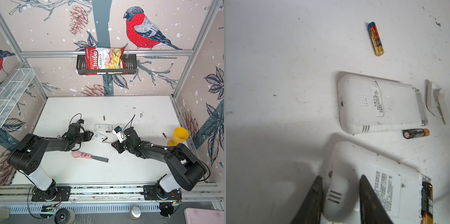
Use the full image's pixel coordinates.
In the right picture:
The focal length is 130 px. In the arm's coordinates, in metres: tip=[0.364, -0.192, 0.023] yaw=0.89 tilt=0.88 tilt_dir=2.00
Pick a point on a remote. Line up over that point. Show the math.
Remote: at (388, 186)
Going straight down, the gripper lands at: (339, 181)
Offset right in the image ≈ 0.045 m
Offset up in the image ≈ -0.007 m
Image right, in the arm's axes = (cos(yaw), sin(yaw)) = (cos(0.89), sin(0.89)) = (0.629, 0.777)
Image up, in the arm's axes = (-sin(yaw), cos(yaw)) = (-0.777, 0.629)
Move = offset right × image right + offset up × image up = 0.045 × (0.629, 0.777) + (-0.007) × (-0.777, 0.629) = (0.034, 0.031) m
Target = tip + move = (0.364, -0.192) + (0.034, 0.031) = (0.398, -0.161) m
Length of the move = √(0.034² + 0.031²) = 0.046 m
Lined up already (within 0.02 m)? 0.046 ≥ 0.02, so no
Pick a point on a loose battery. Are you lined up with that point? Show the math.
Loose battery: at (415, 133)
Going straight down, the gripper lands at: (339, 181)
Offset right in the image ≈ 0.108 m
Offset up in the image ≈ 0.038 m
Image right, in the arm's axes = (cos(yaw), sin(yaw)) = (cos(0.89), sin(0.89)) = (0.629, 0.777)
Image up, in the arm's axes = (-sin(yaw), cos(yaw)) = (-0.777, 0.629)
Move = offset right × image right + offset up × image up = 0.108 × (0.629, 0.777) + 0.038 × (-0.777, 0.629) = (0.038, 0.108) m
Target = tip + move = (0.364, -0.192) + (0.038, 0.108) = (0.402, -0.084) m
Length of the move = √(0.038² + 0.108²) = 0.114 m
Lined up (within 0.02 m)? 0.114 ≥ 0.02, so no
